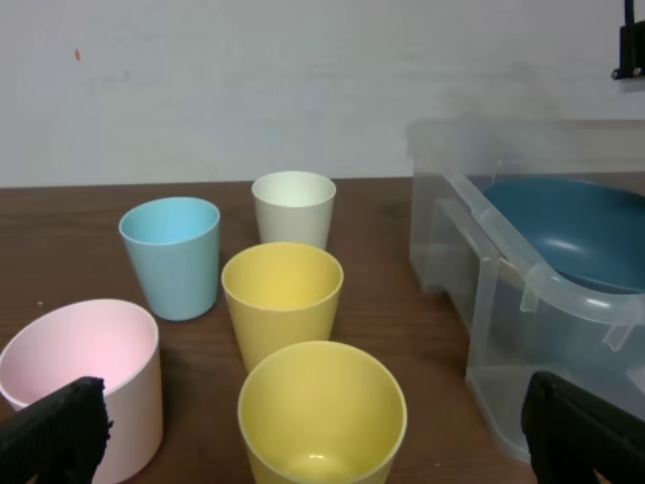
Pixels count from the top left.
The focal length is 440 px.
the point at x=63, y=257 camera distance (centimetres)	42.7
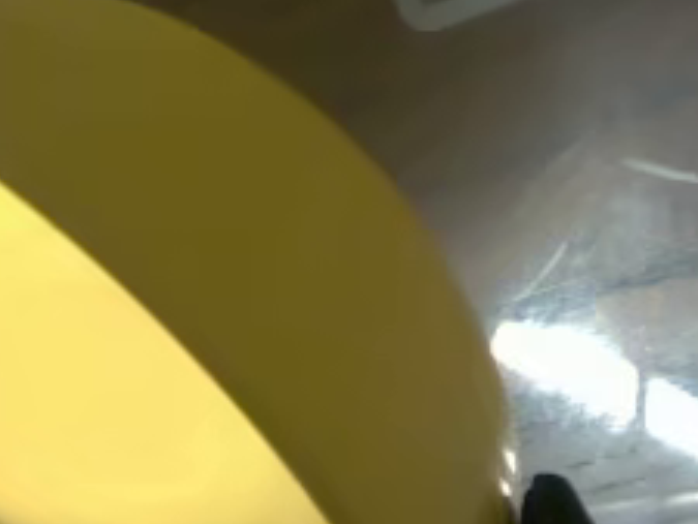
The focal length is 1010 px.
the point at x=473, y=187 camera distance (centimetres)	15.4
